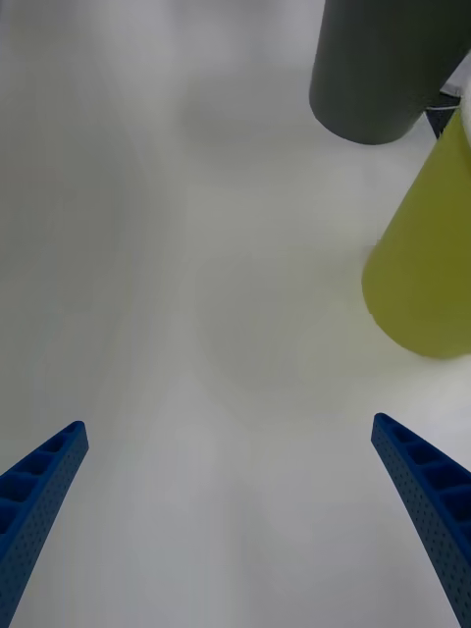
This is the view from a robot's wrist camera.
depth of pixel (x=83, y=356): 0.396 m
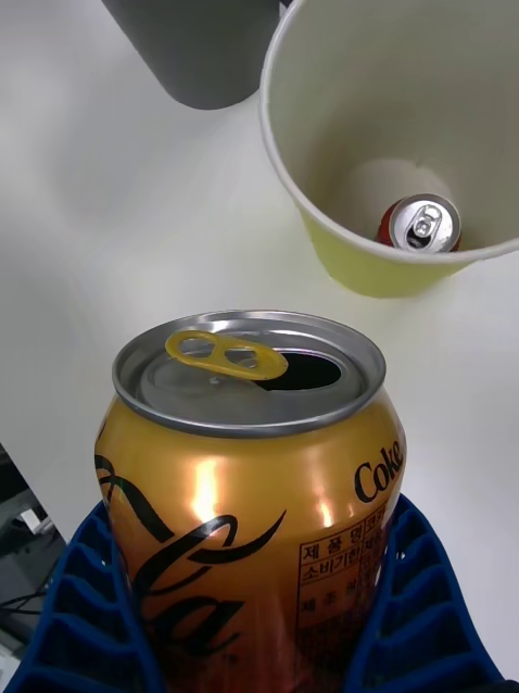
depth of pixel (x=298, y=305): 0.488 m
